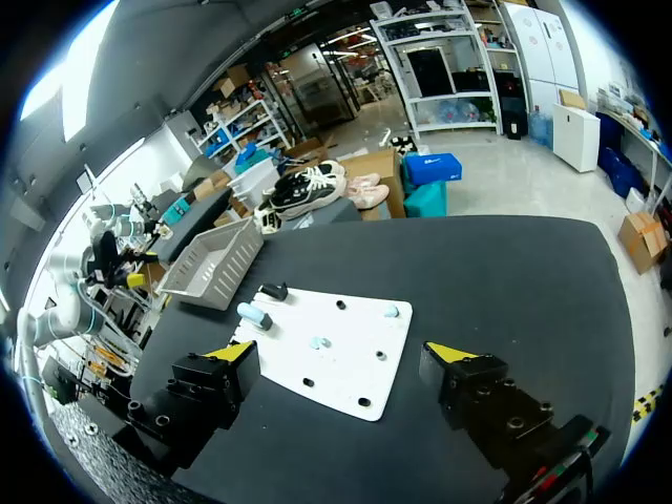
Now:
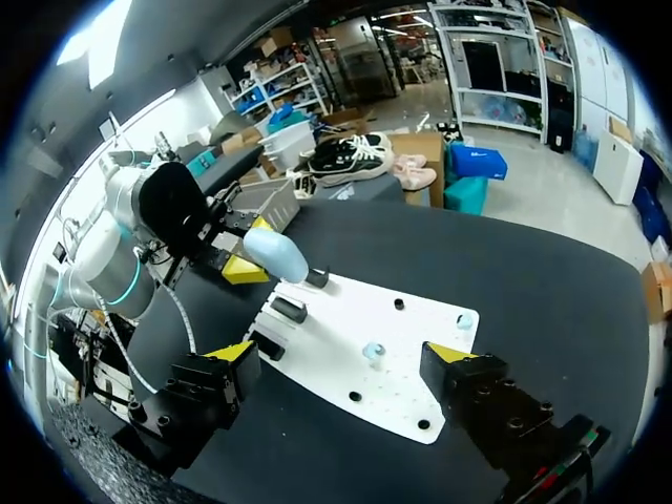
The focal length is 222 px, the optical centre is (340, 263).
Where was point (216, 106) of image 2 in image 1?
[185, 152]
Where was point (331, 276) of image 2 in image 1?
[290, 290]
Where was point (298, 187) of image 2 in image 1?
[266, 223]
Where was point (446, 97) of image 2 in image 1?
[402, 110]
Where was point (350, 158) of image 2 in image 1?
[305, 189]
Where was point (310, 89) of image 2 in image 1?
[270, 125]
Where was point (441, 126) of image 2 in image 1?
[395, 141]
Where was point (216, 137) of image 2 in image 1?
[188, 183]
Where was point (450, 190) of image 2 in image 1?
[409, 200]
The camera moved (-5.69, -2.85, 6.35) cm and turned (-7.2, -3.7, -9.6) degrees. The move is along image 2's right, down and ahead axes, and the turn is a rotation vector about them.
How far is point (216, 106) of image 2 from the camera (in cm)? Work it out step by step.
Same point in image 1: (185, 152)
Lens distortion: too large to triangulate
Depth ≈ 342.7 cm
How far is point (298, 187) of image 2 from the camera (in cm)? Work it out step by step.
Same point in image 1: (266, 223)
Lens distortion: small
Without the rotation = (266, 223) rotated by (7.2, 3.7, 9.6) degrees = (289, 184)
Shift in x = 289 - 298 = -9 px, too small to triangulate
Depth ≈ 88.5 cm
